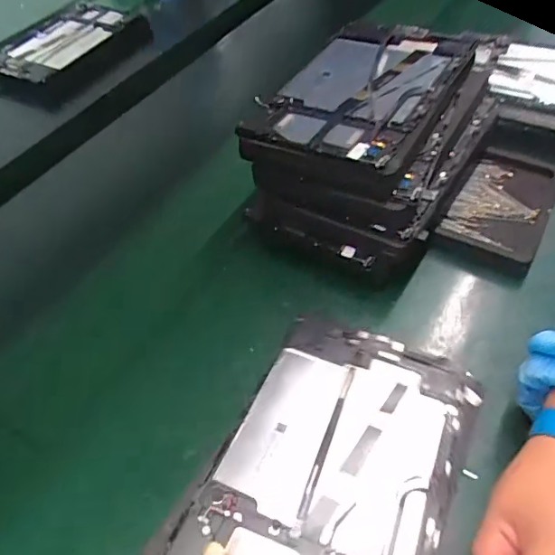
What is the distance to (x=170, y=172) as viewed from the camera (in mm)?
1043

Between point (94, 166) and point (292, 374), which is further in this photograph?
point (94, 166)

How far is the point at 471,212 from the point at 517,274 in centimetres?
8.0

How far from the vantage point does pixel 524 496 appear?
0.30 meters

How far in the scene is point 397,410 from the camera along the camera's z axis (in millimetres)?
385

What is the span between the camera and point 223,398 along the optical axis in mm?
444

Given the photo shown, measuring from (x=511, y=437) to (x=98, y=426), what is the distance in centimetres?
33.1

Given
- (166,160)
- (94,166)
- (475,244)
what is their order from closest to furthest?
(475,244), (94,166), (166,160)

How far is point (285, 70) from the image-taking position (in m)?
1.13

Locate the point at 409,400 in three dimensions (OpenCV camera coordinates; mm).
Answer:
(103, 96, 394)

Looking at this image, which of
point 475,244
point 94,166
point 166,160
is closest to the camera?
point 475,244

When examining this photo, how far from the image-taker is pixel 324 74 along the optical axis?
0.51 meters

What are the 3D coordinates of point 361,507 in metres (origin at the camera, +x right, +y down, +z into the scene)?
(0.053, 0.147, 0.325)

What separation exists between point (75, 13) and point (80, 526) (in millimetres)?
903

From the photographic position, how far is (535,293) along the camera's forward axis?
1.469ft

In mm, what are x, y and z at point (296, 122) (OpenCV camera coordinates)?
(17, -142, 466)

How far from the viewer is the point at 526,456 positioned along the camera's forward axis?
32.0 centimetres

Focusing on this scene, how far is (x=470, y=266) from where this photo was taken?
49.4cm

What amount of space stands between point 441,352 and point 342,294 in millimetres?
106

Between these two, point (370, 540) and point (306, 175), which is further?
point (306, 175)

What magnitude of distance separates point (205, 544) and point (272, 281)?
0.26m

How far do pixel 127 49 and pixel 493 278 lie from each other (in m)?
0.77

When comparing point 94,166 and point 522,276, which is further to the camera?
point 94,166
